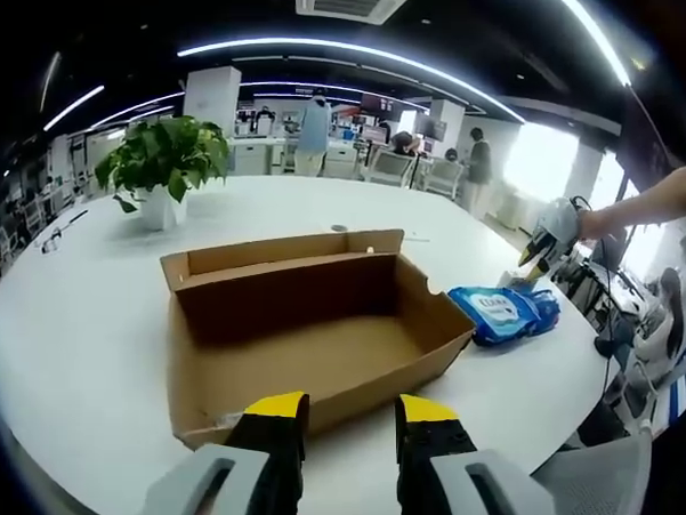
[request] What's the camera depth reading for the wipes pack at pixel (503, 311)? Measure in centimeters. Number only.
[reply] 33.7
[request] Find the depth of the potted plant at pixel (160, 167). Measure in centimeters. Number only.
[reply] 38.7
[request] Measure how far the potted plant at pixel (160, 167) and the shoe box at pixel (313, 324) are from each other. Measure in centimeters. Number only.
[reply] 47.3
